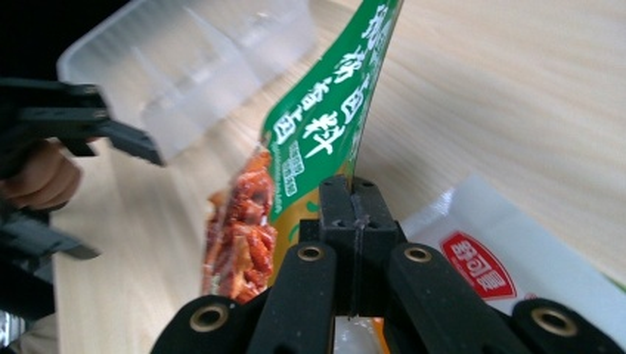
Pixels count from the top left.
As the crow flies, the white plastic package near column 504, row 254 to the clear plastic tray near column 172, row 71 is 396 millimeters.
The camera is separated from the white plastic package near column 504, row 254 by 168 millimeters.
